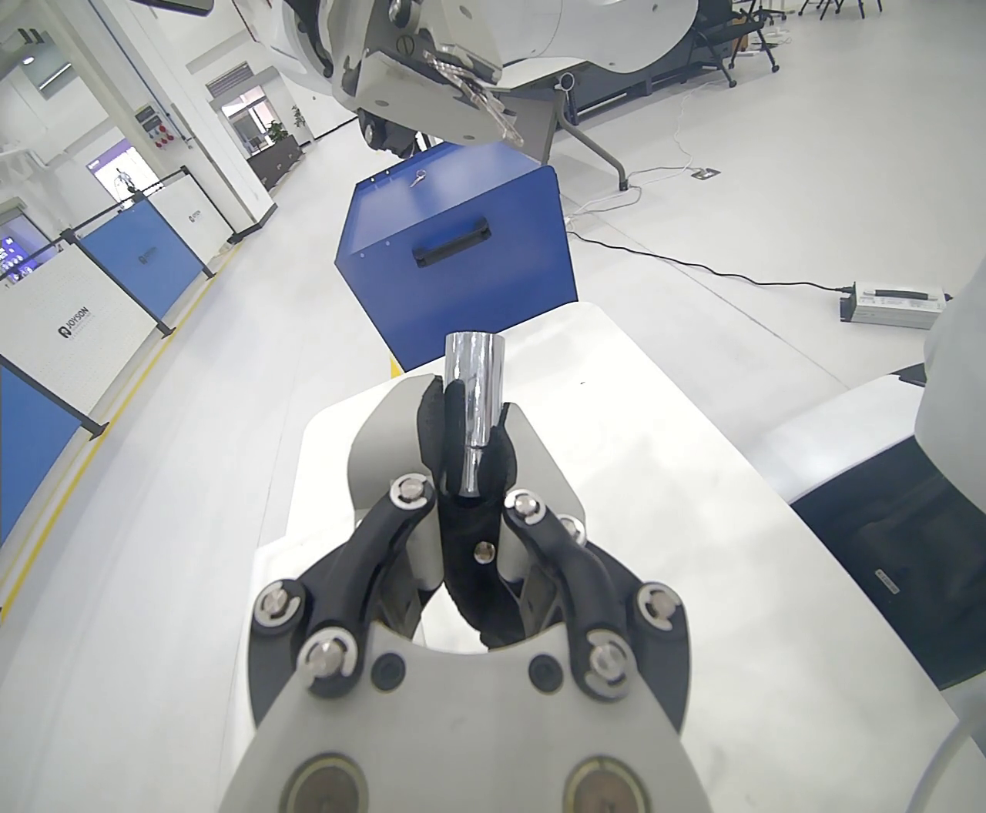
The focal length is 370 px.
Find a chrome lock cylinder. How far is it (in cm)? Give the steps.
Location: (473, 399)
Edges: (469, 496), (474, 331)
Size in the image = sqrt((474 - 469)^2 + (496 - 331)^2) = 165 px
Physical size: about 5.1 cm
Distance from the camera = focal length * physical size / size in the image = 370 * 5.1 / 165 = 11.4 cm
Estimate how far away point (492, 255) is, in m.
0.667
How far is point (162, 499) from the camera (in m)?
1.799
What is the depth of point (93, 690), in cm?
118.1
